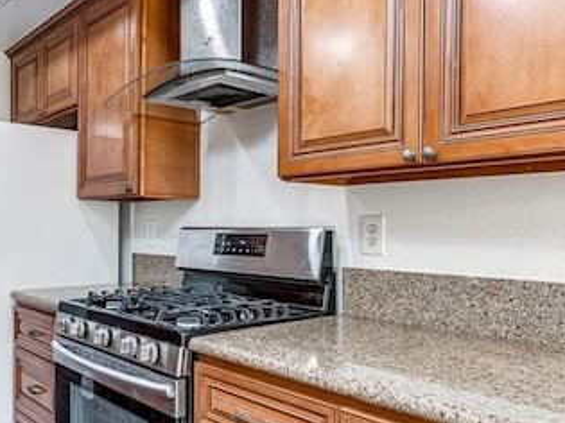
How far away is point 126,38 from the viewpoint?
240cm

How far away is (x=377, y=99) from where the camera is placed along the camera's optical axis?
1.49 meters

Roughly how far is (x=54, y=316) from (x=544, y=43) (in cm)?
178

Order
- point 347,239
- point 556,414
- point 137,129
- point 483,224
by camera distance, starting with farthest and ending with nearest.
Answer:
point 137,129 → point 347,239 → point 483,224 → point 556,414

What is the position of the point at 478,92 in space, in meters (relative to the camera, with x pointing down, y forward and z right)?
(-0.25, 1.32, 0.41)

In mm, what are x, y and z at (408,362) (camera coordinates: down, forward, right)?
(328, 1276, 263)

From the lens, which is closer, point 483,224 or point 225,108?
point 483,224

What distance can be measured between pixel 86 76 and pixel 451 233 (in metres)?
1.81

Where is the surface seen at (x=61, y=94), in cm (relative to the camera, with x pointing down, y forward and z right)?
(-61, 284, -114)

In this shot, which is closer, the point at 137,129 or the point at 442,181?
the point at 442,181

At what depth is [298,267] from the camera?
6.44 feet

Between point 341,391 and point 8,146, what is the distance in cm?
192

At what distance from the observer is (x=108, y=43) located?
2.50 metres

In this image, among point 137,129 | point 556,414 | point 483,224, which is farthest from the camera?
point 137,129

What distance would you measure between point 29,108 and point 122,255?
1.07 metres

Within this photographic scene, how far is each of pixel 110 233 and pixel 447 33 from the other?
195 centimetres

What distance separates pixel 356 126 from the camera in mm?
1531

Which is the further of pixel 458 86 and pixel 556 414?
pixel 458 86

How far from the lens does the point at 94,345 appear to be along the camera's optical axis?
1.75 meters

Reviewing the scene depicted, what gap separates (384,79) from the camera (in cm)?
148

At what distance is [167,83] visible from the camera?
1973 mm

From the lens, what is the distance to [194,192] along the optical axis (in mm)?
2521

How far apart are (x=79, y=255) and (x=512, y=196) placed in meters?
1.89
